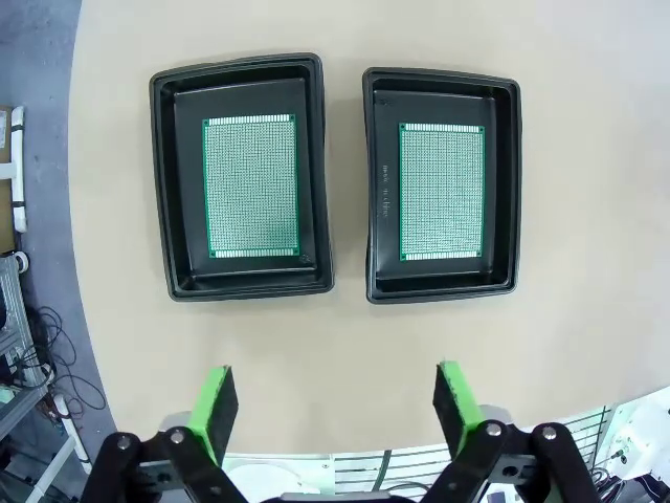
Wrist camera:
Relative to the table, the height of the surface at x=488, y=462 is 257 millimeters.
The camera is 321 millimeters above the table.
